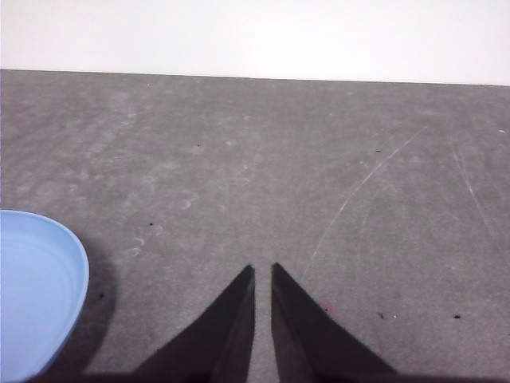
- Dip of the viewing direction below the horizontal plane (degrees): 34
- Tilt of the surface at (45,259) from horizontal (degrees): 28
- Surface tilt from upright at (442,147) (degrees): 90
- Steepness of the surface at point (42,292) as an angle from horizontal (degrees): 5
